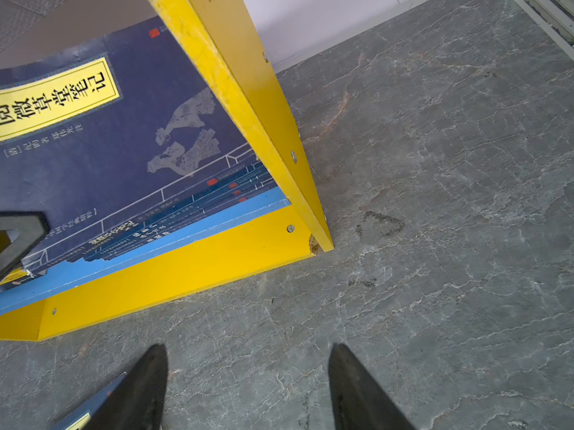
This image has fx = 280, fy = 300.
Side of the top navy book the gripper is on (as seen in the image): right
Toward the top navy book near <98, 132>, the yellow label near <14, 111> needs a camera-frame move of 5.3 centimeters to the right, 1.1 centimeters down and 1.1 centimeters forward.
